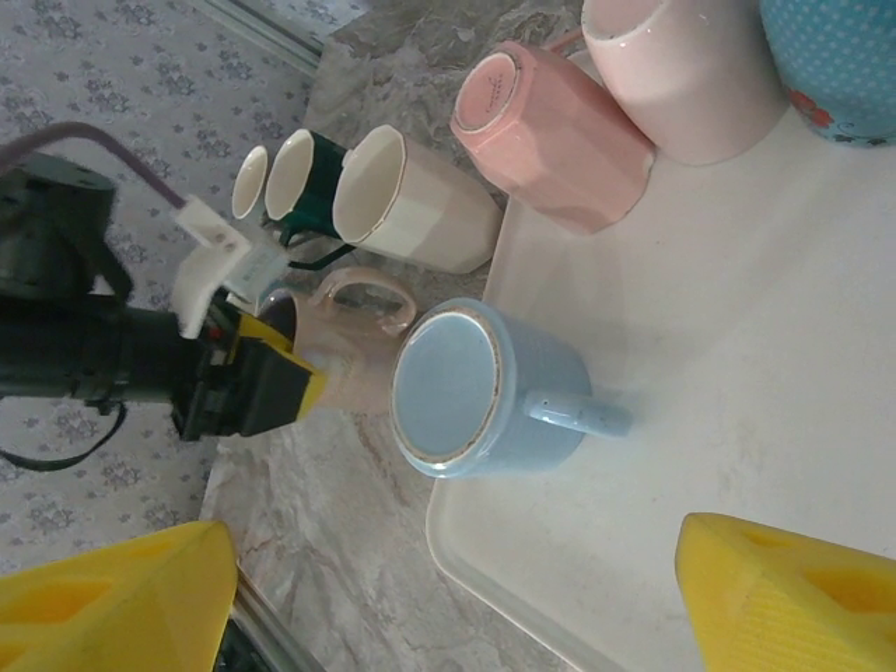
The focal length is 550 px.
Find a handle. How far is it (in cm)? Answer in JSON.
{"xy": [583, 413], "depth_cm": 26.5}
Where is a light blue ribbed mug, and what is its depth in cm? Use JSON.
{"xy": [493, 398], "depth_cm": 28.1}
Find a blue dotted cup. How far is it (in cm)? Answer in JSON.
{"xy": [832, 45], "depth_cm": 20.7}
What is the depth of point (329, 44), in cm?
76.6
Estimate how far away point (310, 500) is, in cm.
54.8
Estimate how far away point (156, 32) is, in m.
0.69
